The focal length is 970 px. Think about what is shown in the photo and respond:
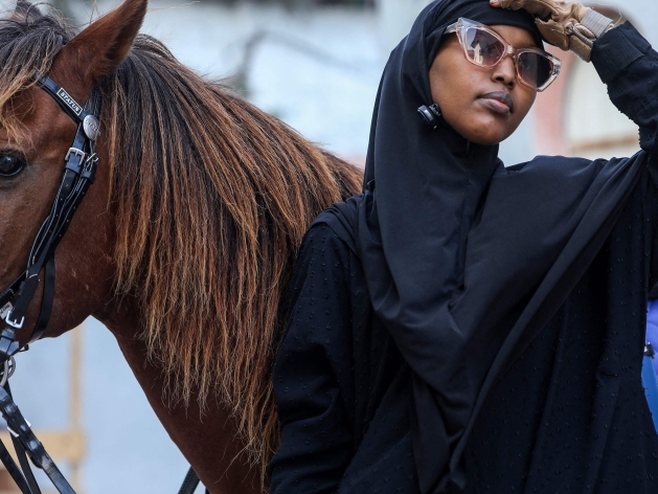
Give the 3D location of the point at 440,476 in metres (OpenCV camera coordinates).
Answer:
(0.16, 0.34, 1.44)

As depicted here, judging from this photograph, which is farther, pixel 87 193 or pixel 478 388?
pixel 87 193

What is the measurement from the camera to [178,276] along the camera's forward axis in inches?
70.5

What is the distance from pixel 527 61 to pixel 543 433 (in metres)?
0.61

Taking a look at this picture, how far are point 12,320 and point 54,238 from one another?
16cm

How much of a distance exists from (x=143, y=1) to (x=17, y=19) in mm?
342

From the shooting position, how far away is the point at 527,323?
4.87 ft

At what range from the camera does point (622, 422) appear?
1.53 meters

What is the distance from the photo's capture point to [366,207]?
1.64 m

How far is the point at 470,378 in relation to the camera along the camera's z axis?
4.77 ft

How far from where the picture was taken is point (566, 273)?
151cm

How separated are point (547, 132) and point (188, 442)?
5.03 meters

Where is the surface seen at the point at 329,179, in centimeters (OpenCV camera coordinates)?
(0, -14, 201)

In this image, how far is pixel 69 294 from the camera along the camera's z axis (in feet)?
5.78

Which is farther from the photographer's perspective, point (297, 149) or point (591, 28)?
point (297, 149)

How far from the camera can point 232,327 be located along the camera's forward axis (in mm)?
1804

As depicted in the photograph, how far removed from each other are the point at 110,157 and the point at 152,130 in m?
0.10

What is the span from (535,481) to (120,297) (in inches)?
32.8

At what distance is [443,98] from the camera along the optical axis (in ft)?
5.26

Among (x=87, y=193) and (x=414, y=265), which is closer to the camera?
(x=414, y=265)

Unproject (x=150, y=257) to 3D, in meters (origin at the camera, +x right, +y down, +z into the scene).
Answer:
(-0.33, 0.02, 1.80)
